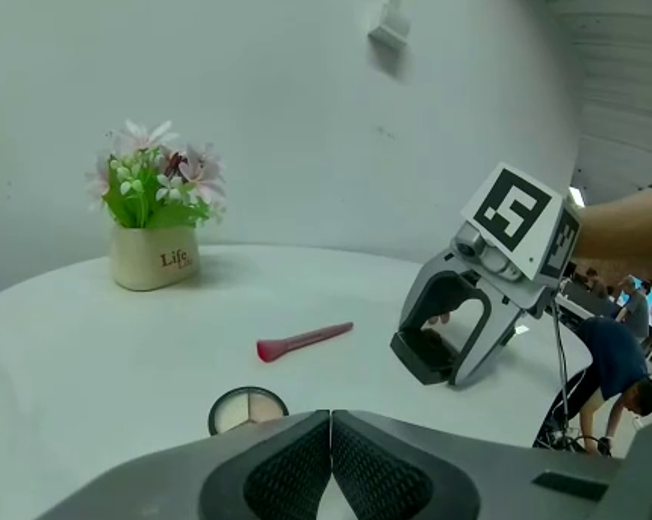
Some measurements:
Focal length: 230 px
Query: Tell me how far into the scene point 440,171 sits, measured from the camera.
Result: 0.661 m.
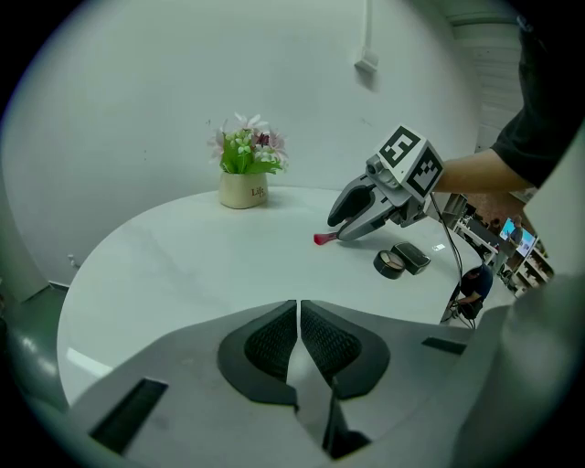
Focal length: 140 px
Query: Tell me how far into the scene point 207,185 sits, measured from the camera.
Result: 0.427 m.
